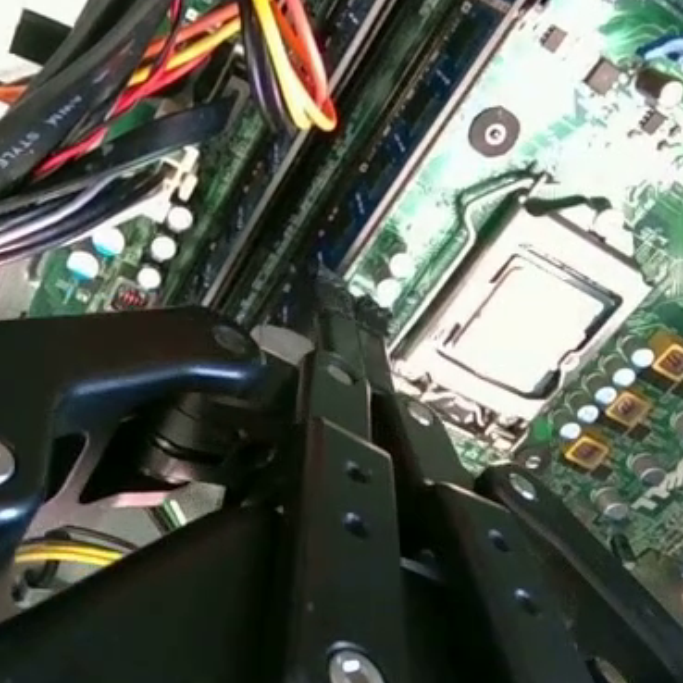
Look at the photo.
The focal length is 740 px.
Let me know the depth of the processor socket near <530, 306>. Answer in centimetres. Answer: About 19.2cm
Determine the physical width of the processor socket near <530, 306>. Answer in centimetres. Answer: About 5.5cm
